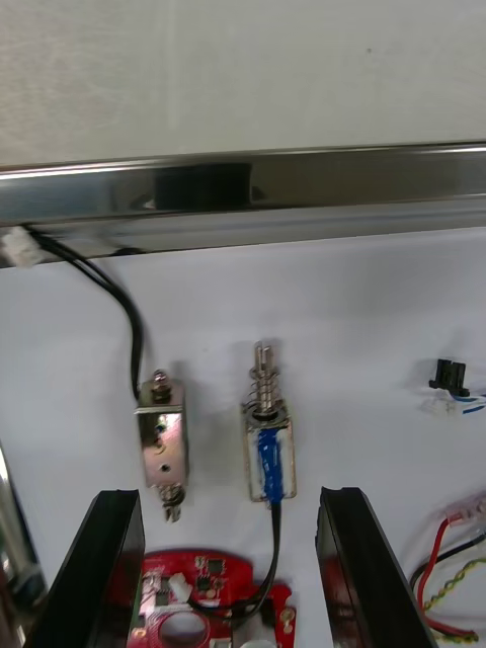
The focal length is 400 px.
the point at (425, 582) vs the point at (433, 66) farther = the point at (425, 582)
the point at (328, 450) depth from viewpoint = 0.141 m
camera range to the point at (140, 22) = 0.099 m
